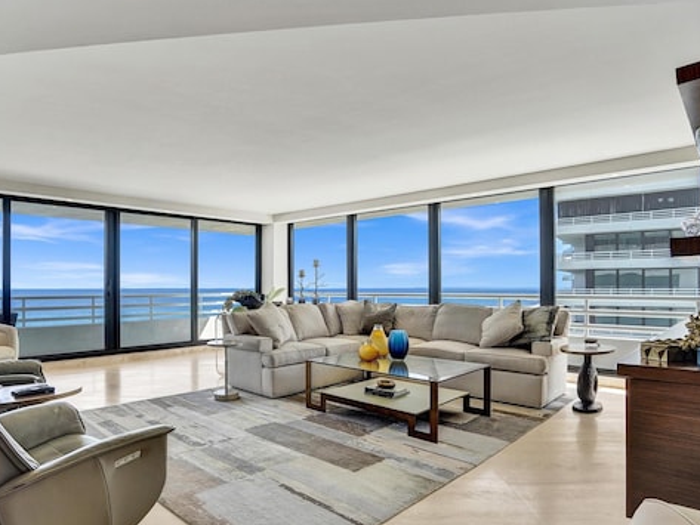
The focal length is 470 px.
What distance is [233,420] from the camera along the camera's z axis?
372 centimetres

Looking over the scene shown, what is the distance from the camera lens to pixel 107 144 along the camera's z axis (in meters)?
4.13

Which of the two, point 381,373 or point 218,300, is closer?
point 381,373

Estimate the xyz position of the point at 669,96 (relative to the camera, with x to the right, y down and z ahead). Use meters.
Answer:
(2.12, -1.10, 3.38)

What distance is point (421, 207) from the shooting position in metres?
6.87

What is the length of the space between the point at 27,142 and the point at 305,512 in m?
3.89

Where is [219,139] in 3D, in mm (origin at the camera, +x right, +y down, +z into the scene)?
(-1153, -1078, 4123)

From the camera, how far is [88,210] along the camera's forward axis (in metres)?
6.52

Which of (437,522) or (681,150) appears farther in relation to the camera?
(681,150)

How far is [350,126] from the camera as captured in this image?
387 centimetres

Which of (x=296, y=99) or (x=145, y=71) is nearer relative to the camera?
(x=145, y=71)

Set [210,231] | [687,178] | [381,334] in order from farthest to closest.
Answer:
1. [210,231]
2. [687,178]
3. [381,334]

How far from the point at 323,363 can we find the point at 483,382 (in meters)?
1.47

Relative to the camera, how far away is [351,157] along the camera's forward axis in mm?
4841

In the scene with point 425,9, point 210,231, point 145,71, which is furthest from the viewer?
point 210,231

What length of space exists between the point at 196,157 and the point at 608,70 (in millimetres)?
3525

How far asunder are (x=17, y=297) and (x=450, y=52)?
629cm

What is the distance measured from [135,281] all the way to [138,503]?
6.08m

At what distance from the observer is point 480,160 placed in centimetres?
497

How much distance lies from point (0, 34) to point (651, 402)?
9.43ft

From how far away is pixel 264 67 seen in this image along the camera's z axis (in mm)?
2768

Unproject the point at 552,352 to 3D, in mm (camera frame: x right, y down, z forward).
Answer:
(1805, 815, 4388)

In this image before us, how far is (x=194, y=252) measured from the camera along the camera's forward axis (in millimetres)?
7653
